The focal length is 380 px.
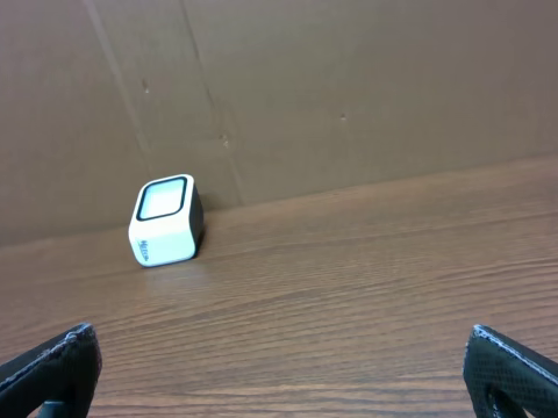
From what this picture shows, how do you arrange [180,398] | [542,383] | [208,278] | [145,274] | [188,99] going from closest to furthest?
[542,383]
[180,398]
[208,278]
[145,274]
[188,99]

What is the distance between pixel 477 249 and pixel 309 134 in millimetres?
302

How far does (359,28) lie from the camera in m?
0.53

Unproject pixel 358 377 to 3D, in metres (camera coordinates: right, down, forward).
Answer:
(0.064, 0.136, 0.301)

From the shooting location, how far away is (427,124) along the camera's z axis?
22.56 inches

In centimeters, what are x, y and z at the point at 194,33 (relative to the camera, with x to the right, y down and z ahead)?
(-12.4, -26.1, 55.5)

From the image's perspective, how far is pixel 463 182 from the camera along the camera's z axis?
1.825ft

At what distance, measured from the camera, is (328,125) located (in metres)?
0.59

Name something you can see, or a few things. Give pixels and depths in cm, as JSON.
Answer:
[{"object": "brown cardboard wall", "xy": [377, 93], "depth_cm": 56.2}]

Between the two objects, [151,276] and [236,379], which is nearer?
[236,379]

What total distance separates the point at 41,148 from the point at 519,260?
748 millimetres

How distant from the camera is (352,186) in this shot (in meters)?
0.63

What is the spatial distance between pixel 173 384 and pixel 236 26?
47.2 centimetres

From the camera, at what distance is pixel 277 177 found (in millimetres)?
641

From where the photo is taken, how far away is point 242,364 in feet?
1.12

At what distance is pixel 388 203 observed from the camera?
55.1 centimetres

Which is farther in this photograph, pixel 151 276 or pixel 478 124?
pixel 478 124

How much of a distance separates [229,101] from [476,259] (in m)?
0.41
